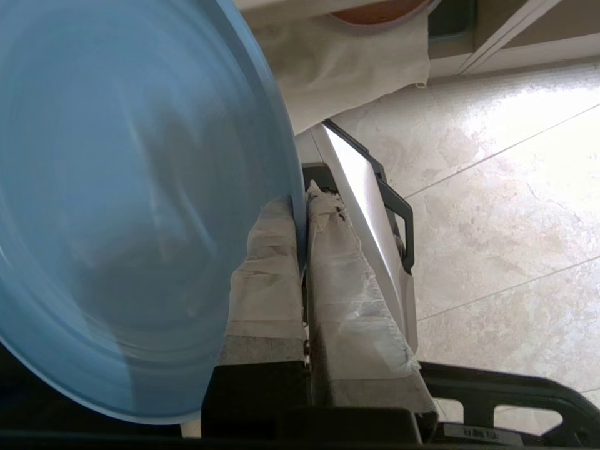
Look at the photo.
Q1. Compared with the surface at (485, 309), is the surface at (317, 172) closer to the camera? (Y/N)
A1. Y

Q2. So how far away from us is the surface at (441, 329) in this picture?
A2. approximately 115.2 centimeters

Q3. how far the surface at (565, 293) from the surface at (527, 182)
A3. approximately 29.9 centimeters

Q4. distance from camera to the surface at (565, 293)?
A4. approximately 104.2 centimeters

